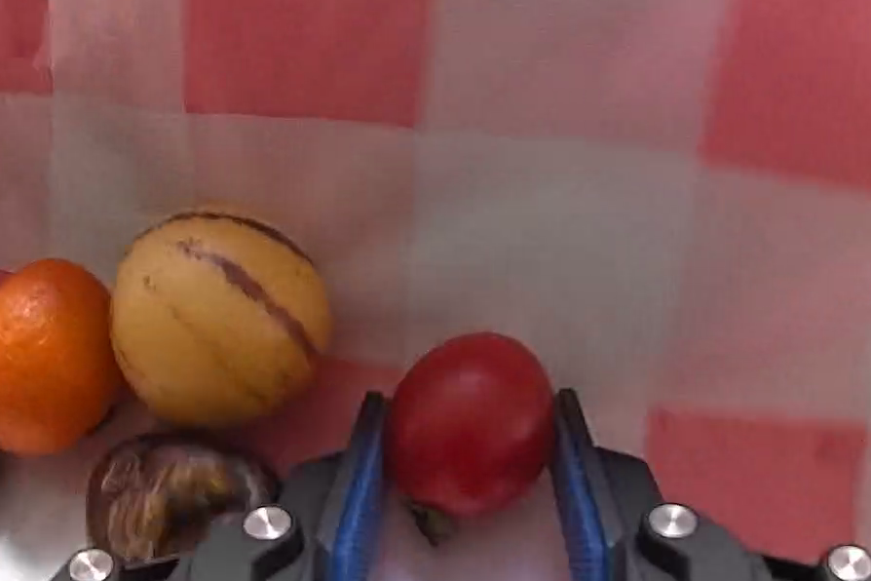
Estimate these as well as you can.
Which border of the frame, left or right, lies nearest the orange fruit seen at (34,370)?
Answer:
Left.
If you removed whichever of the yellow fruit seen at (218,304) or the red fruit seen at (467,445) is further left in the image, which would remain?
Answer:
The red fruit.
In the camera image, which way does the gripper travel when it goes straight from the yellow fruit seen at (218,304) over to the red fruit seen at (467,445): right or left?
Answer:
Right.
